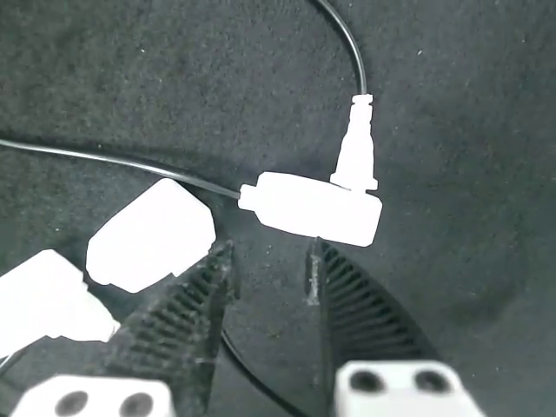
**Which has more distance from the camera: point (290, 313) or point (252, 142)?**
point (290, 313)

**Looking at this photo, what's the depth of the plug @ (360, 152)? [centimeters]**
16.4 centimetres

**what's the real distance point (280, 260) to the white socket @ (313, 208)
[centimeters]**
4.2 centimetres

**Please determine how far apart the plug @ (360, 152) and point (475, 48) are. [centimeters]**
6.6 centimetres

